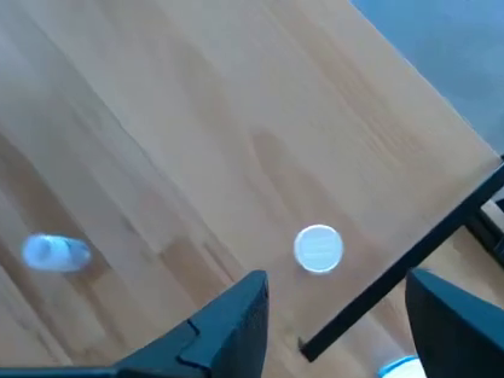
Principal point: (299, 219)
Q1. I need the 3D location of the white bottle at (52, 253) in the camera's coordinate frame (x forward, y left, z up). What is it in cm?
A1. (35.6, 23.2, -3.3)

